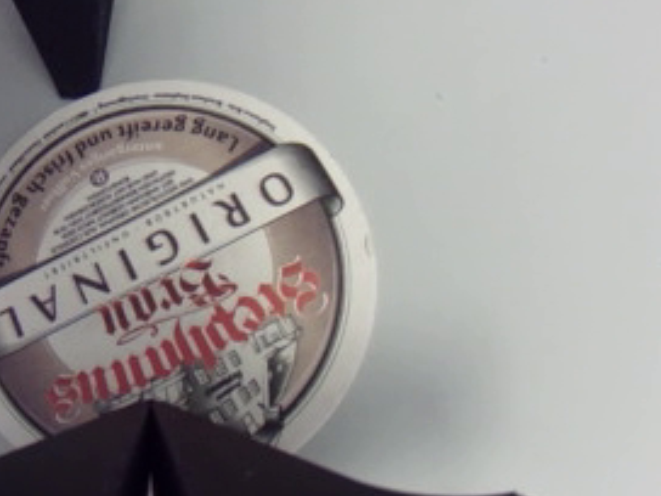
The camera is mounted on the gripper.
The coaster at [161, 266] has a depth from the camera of 11.8 cm.
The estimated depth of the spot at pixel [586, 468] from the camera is 11.8 cm.
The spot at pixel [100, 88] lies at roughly 13.2 cm from the camera.
